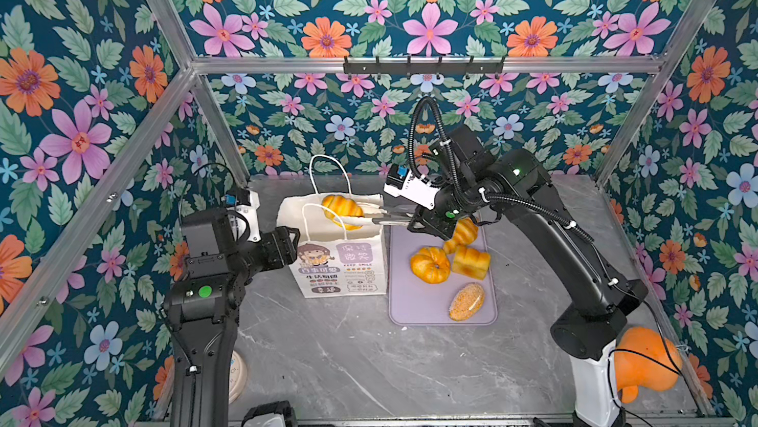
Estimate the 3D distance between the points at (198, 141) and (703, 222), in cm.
129.3
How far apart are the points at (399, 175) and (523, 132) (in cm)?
66.0
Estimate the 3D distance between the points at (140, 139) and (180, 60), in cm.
27.9
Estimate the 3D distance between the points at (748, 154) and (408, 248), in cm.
76.4
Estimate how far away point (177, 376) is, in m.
0.423
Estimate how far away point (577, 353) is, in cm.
54.0
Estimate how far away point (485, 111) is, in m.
1.081
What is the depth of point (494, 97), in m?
1.048
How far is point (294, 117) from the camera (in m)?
1.096
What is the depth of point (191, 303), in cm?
46.9
